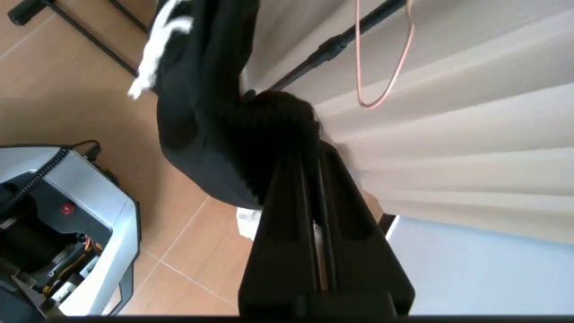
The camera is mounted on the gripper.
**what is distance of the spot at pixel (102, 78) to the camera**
About 107.8 cm.

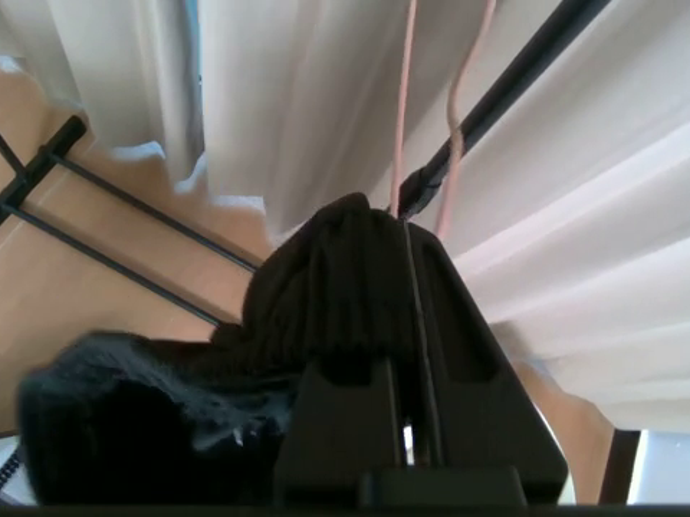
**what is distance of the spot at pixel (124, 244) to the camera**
About 117.5 cm.

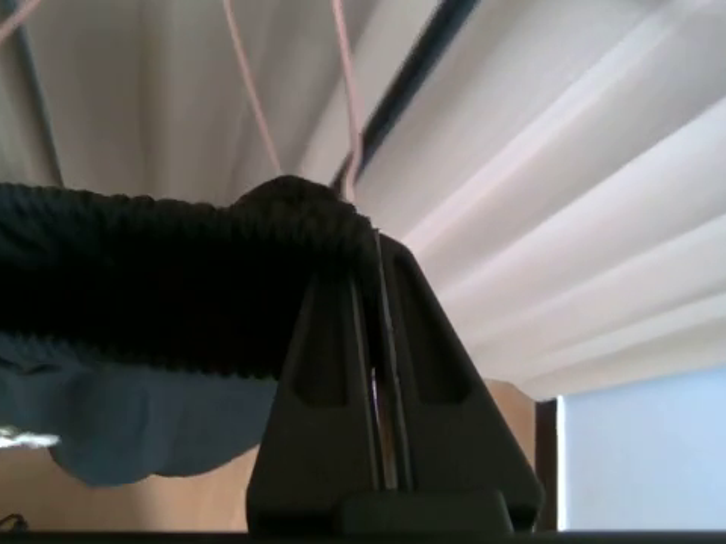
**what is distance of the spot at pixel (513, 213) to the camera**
About 78.2 cm.

